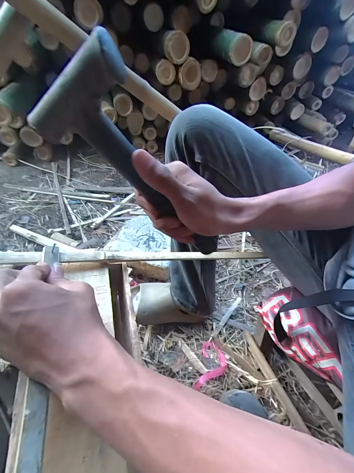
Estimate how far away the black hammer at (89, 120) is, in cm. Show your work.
Opposite edges: (34, 109), (176, 216)
True span across the line of sight ≈ 18.8 cm
Span in pixels = √((176 − 34)² + (216 − 109)²) = 178 px
Focal length ≈ 210 px
Distance = focal length × true span / span in pixels = 210 × 18.8 / 178 = 22.2 cm
